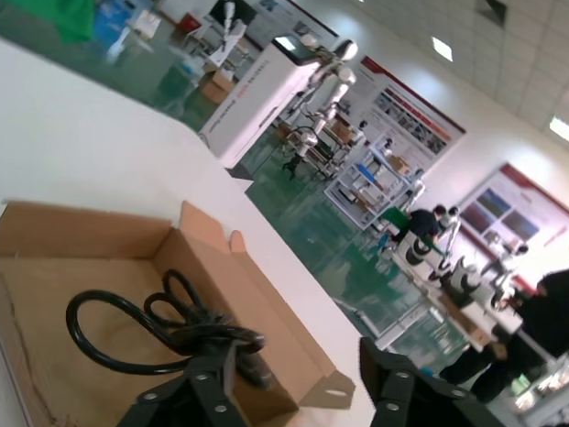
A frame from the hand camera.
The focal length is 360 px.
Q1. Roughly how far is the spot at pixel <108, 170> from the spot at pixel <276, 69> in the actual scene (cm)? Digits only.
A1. 191.3

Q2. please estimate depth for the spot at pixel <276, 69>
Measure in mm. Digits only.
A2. 2226

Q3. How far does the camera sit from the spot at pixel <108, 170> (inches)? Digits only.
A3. 20.3

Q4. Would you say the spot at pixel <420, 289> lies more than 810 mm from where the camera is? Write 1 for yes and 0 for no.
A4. 1

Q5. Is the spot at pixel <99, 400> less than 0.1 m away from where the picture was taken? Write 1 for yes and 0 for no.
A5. 0

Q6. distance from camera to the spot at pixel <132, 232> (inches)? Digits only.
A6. 14.4

